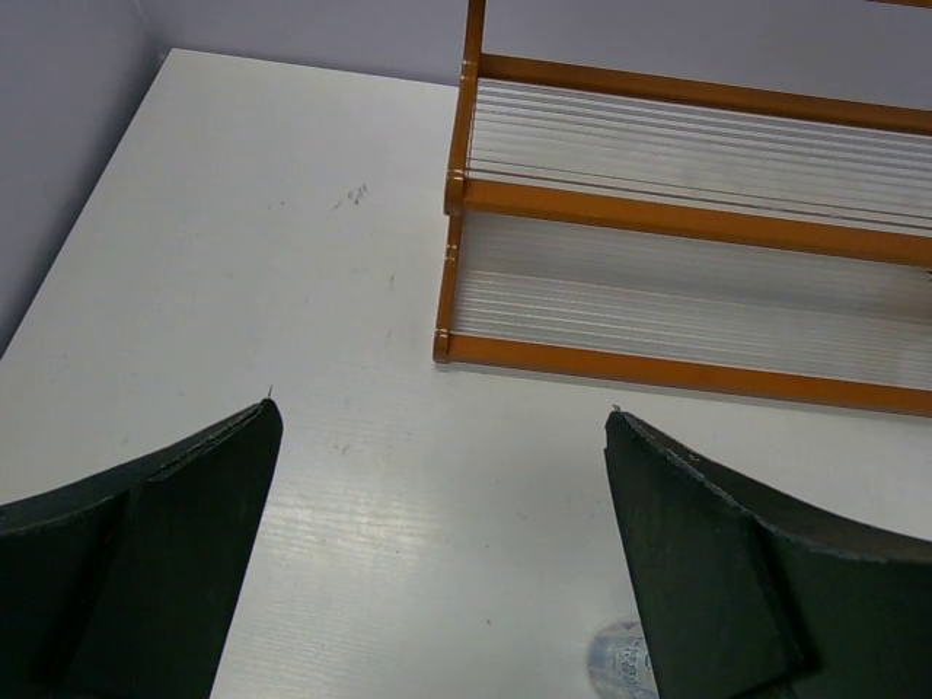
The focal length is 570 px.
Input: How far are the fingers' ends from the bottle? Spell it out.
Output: Thirty-three centimetres
